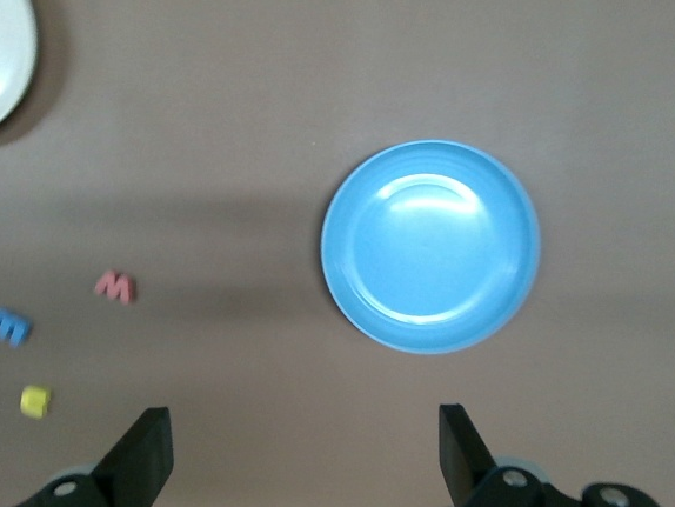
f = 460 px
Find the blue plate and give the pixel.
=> column 430, row 247
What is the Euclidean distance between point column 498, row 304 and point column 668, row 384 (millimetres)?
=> Approximately 201 millimetres.
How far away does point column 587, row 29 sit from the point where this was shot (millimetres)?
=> Approximately 410 millimetres.
